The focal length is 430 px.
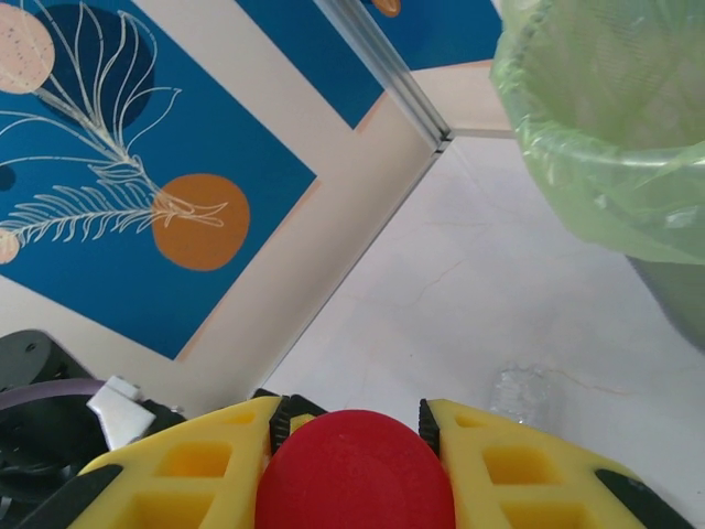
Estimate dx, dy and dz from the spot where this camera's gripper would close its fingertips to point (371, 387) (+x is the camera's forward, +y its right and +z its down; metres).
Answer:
(0.491, 0.027, 0.132)

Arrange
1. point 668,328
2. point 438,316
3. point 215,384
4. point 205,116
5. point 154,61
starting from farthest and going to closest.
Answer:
point 215,384, point 205,116, point 154,61, point 438,316, point 668,328

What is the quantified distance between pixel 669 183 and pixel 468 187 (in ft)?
1.755

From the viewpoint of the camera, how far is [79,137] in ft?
1.957

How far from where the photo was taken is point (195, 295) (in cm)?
73.5

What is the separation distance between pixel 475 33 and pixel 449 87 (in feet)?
0.480

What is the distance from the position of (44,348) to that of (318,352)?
19.86 inches

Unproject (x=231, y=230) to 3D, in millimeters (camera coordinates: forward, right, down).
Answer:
(735, -201, -57)

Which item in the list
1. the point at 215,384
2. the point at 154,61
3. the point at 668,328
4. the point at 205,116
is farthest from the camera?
the point at 215,384

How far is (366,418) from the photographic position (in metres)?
0.076

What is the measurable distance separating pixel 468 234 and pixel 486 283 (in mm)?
100

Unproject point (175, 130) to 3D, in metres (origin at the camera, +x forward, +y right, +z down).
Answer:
(0.652, -0.265, -0.203)

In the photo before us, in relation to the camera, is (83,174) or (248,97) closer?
(83,174)

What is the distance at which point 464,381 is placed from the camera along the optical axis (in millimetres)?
496

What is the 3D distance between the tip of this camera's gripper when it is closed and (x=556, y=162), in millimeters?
169

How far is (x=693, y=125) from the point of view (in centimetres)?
35.2

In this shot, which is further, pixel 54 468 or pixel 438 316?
pixel 438 316

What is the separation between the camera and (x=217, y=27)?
0.641 m

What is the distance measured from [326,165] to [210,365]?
16.49 inches

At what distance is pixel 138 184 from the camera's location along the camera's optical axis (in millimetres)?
646

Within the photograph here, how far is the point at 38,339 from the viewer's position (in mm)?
227

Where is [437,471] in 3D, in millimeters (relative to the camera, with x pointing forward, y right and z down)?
(69, 14, 33)

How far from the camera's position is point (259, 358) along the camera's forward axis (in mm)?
829

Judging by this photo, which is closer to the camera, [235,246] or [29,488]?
[29,488]

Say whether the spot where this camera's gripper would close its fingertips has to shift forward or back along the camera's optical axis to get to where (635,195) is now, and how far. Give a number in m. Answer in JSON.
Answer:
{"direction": "forward", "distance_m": 0.083}

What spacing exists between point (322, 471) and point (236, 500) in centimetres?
1.7

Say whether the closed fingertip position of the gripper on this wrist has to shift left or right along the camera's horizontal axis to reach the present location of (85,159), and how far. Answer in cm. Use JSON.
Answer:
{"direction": "left", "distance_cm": 37.6}
